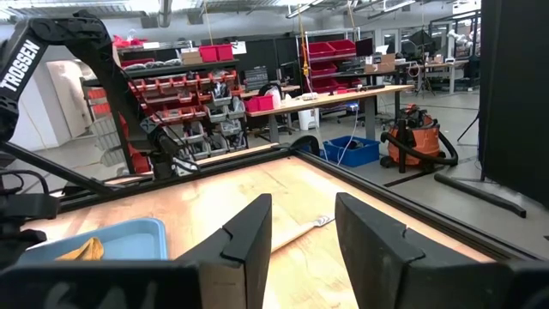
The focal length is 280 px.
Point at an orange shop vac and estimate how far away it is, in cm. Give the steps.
Pixel: (414, 134)
Edges: (417, 105), (419, 166)
Size in pixels = √((419 − 417)² + (166 − 105)²) = 61 px
Real size ≈ 54.6 cm
Depth = focal length × real size ÷ size in pixels = 280 × 54.6 ÷ 61 = 250.6 cm
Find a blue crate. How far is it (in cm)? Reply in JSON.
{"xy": [361, 155], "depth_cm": 288.4}
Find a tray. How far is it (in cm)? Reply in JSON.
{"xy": [132, 239], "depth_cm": 48.7}
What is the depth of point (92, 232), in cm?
47.7
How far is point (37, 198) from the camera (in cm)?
39.8
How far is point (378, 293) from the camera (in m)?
0.071
